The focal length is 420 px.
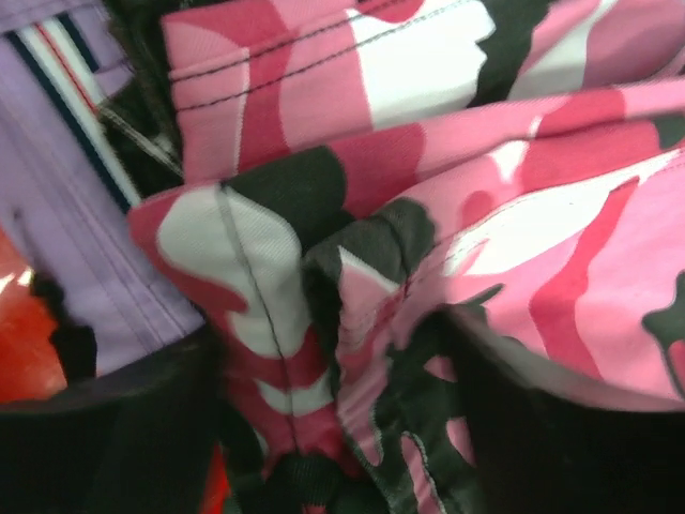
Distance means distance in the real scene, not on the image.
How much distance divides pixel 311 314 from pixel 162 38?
0.075 m

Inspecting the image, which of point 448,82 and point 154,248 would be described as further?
point 448,82

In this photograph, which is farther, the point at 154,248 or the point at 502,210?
the point at 502,210

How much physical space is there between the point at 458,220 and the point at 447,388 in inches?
2.44

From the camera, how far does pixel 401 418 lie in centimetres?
13.4

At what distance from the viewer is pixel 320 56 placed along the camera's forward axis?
103mm

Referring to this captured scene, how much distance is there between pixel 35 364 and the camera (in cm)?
15.6

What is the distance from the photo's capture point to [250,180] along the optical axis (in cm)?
9.5

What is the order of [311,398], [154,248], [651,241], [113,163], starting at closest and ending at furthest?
[154,248], [311,398], [113,163], [651,241]

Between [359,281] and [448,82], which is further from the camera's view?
[448,82]

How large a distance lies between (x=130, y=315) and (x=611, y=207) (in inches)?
7.21

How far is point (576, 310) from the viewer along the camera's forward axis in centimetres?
16.7

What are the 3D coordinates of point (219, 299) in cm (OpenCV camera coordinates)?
(-3.0, 1.1, 10.1)

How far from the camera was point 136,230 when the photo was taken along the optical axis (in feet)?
0.306

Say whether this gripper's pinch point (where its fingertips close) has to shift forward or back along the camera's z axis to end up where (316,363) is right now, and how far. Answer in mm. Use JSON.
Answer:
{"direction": "back", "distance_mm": 39}

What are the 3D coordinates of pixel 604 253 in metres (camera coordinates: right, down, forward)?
(0.099, 0.001, 0.160)

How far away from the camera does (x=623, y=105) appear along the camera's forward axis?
13.2 centimetres

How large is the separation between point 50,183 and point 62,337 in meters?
0.060

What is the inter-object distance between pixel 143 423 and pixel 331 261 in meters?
0.049

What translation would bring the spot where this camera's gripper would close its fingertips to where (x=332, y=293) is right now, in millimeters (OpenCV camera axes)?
(-1, -8, -48)

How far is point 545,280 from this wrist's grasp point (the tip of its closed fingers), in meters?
0.076

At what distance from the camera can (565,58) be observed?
0.446 ft

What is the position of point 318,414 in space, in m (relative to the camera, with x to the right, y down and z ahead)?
(-0.007, 0.046, 0.117)

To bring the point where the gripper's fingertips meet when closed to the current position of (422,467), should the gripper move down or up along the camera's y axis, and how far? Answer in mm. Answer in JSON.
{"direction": "down", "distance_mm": 52}

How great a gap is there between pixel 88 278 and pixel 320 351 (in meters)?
0.102

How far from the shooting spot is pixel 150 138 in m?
0.119

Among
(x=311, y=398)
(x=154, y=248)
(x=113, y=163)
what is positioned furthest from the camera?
(x=113, y=163)
